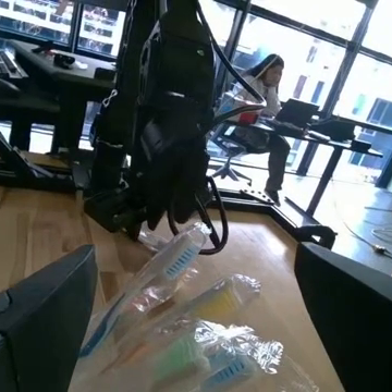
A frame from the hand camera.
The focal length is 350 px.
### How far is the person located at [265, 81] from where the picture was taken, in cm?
313.0 centimetres

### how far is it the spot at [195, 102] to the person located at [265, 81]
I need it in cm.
296.5 centimetres

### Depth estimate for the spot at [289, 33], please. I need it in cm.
376.7 centimetres

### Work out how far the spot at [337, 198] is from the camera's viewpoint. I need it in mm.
4374 millimetres

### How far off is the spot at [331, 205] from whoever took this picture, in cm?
403.8 centimetres

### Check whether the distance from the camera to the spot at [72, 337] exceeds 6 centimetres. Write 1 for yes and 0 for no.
1

